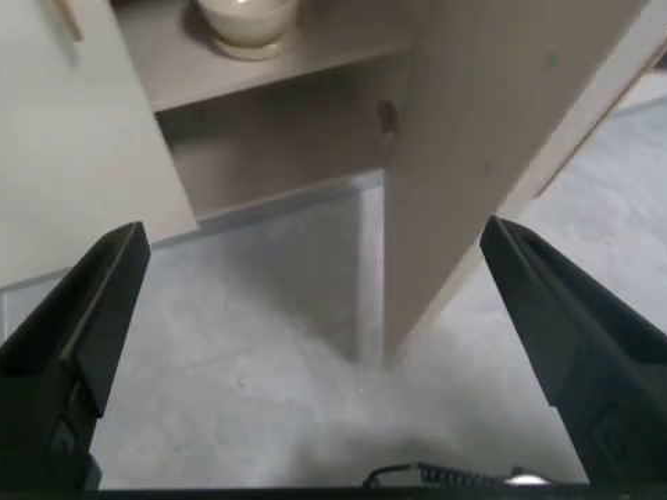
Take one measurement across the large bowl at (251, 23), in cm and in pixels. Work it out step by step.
Physical size ≈ 10.3 cm
Endpoints: (209, 23), (293, 23)
Size in the image = 293 − 209 = 84 px
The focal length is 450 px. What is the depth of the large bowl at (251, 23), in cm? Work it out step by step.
Depth = focal length × physical size / size in the image = 450 × 10.3 / 84 = 55.2 cm
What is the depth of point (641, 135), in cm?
103.6
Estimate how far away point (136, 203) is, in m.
0.73
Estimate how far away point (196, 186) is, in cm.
84.8
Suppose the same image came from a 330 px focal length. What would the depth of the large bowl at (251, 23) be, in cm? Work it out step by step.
Depth = focal length × physical size / size in the image = 330 × 10.3 / 84 = 40.5 cm
